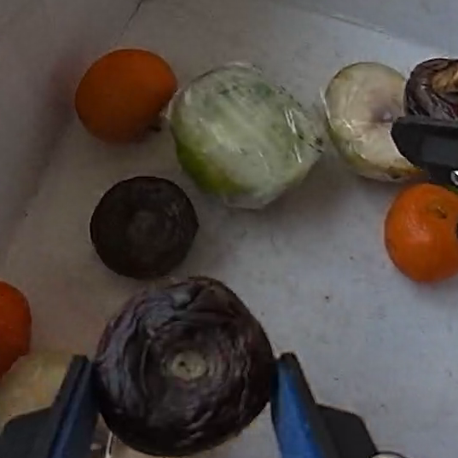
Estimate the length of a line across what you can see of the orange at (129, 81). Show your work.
Physical size: about 4.3 cm
Opposite edges: (101, 141), (145, 49)
Size in the image = sqrt((145 - 101)^2 + (141 - 49)^2) = 102 px
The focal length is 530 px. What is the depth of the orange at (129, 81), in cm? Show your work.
Distance from the camera = focal length * physical size / size in the image = 530 * 4.3 / 102 = 22.3 cm
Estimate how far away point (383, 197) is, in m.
0.228
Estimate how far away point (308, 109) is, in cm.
24.9
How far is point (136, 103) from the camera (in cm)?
21.0
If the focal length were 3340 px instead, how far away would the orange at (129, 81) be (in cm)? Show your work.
Distance from the camera = focal length * physical size / size in the image = 3340 * 4.3 / 102 = 140.8 cm
